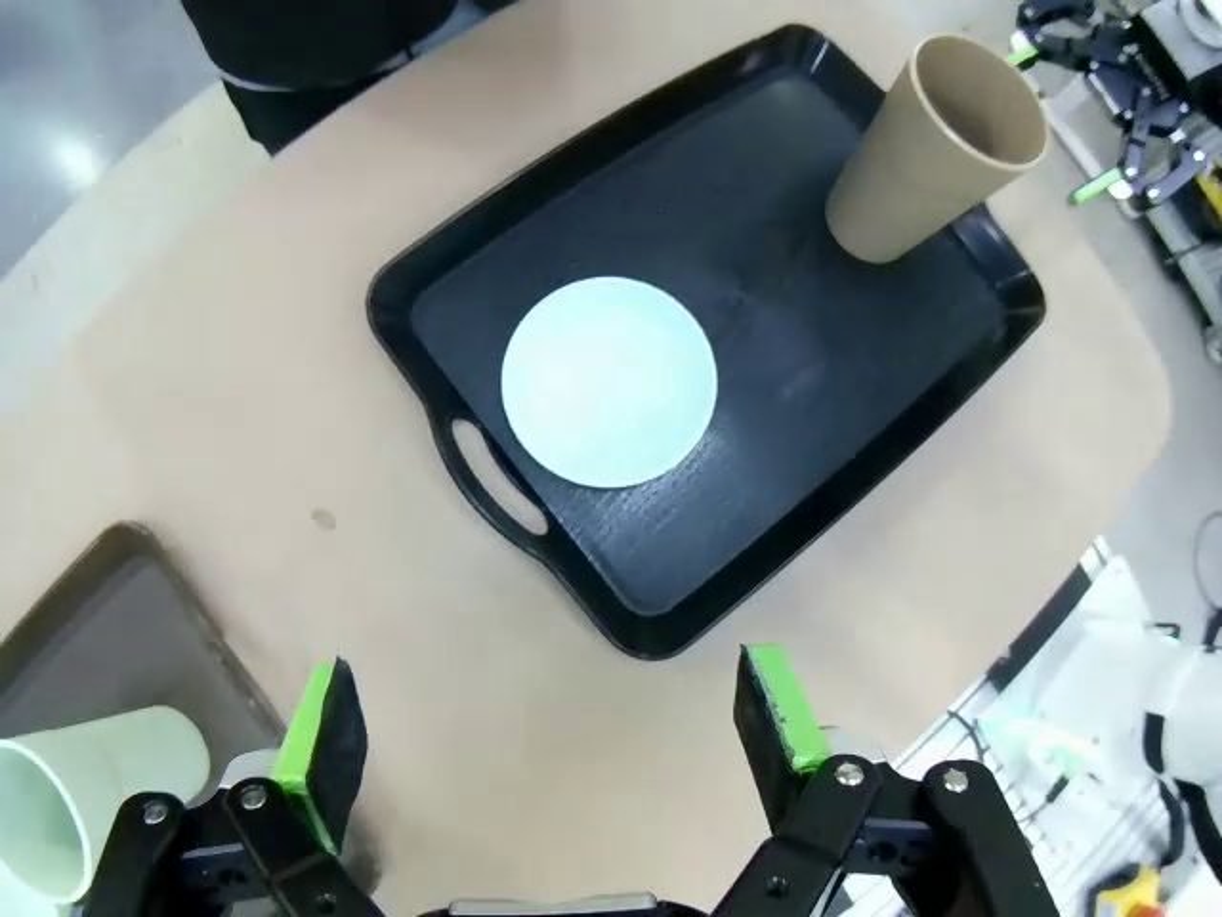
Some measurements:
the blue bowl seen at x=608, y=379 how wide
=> 11.5 cm
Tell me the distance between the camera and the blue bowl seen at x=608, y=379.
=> 36.4 cm
